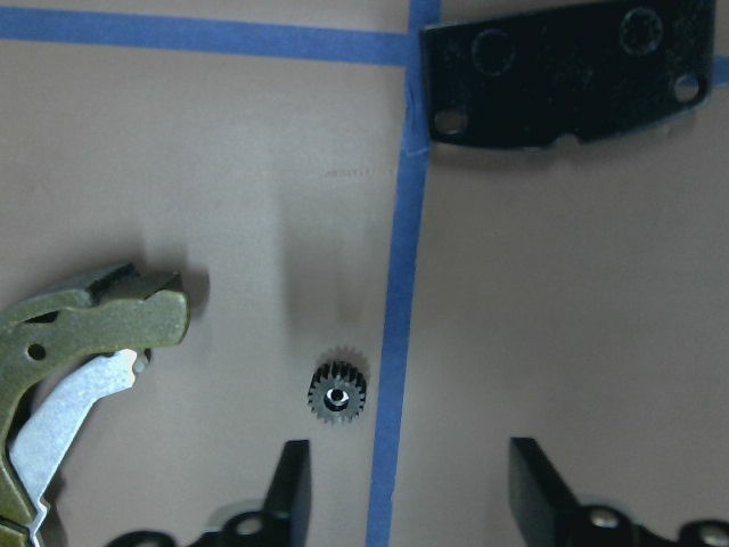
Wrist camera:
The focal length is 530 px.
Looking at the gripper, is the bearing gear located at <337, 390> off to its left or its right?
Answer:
left
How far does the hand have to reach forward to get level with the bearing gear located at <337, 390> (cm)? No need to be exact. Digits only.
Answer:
4
